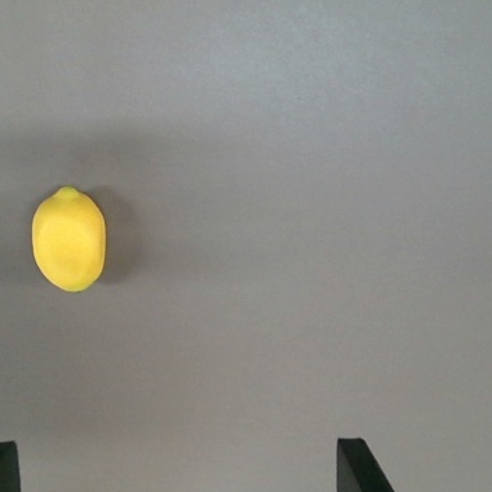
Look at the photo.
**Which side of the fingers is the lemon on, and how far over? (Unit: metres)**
About 0.104 meters left, I think.

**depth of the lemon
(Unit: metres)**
Its depth is about 0.436 meters.

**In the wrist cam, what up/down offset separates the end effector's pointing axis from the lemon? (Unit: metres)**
Target offset 0.051 meters up.

